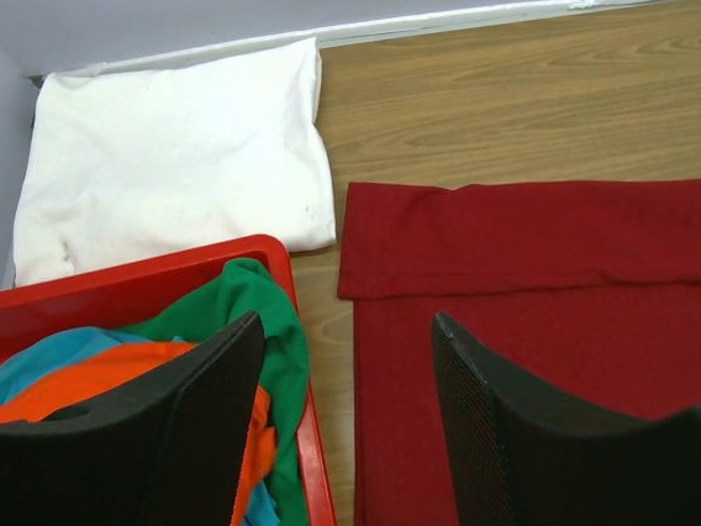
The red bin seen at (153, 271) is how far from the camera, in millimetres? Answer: 327
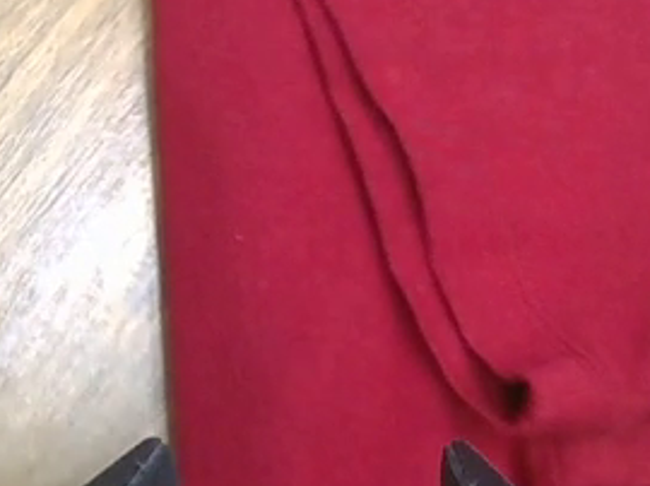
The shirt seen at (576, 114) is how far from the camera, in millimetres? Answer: 256
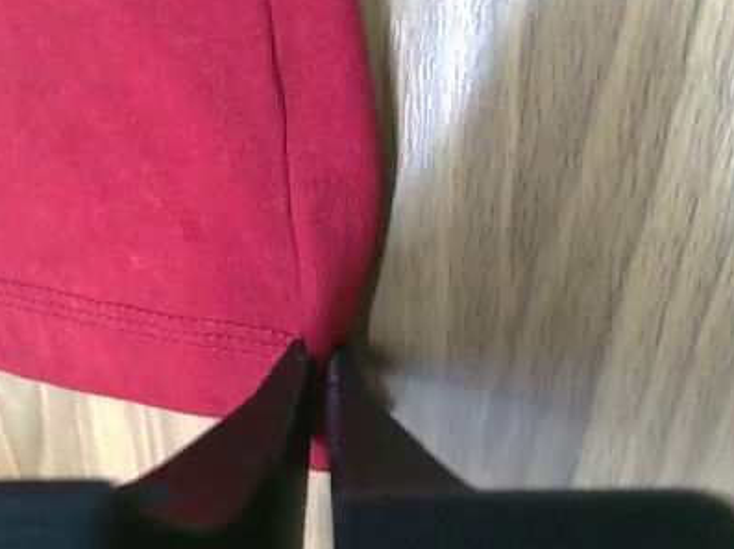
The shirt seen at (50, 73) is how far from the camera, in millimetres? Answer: 150
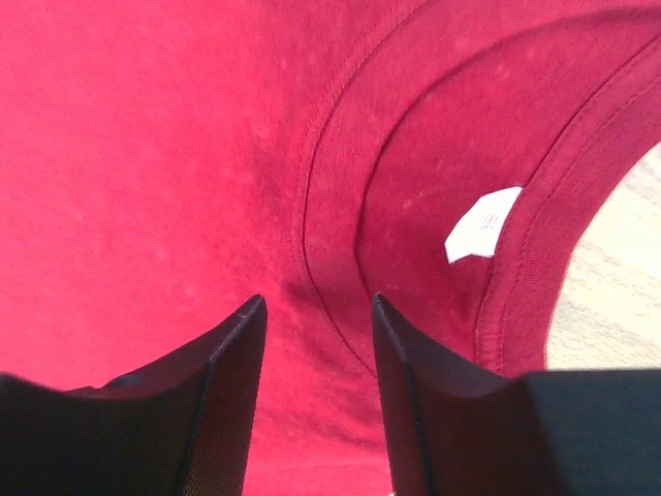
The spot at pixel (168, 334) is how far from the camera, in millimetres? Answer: 191
